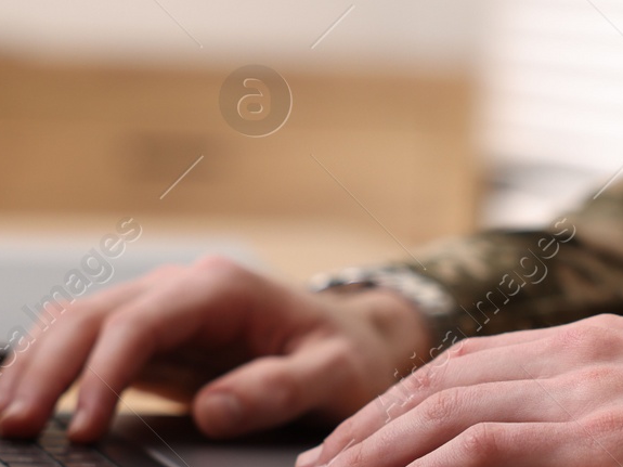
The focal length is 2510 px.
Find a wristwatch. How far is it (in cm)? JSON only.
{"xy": [407, 289], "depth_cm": 100.5}
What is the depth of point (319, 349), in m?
0.923
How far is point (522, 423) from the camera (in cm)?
76.6
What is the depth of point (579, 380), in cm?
77.9
